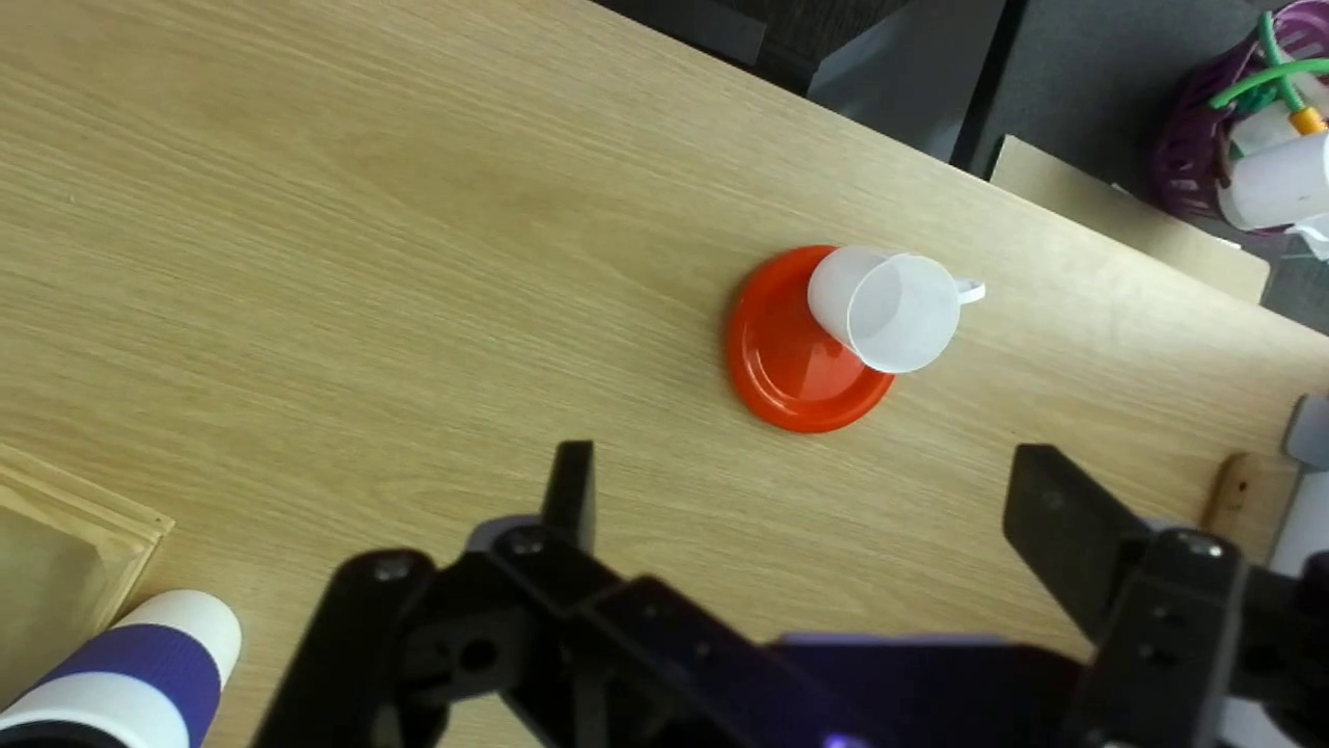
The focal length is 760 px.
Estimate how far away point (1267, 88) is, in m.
0.691
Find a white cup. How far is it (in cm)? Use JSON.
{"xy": [888, 299], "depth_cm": 47.2}
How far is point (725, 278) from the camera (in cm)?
53.7
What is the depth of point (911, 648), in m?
0.096
